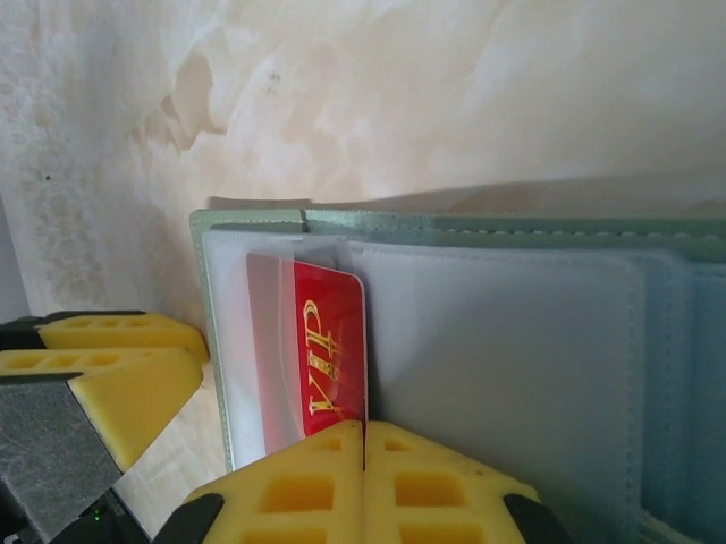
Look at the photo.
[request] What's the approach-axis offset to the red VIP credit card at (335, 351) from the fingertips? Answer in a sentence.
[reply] The forward distance from the fingertips along the approach axis to the red VIP credit card at (335, 351) is 17 millimetres.
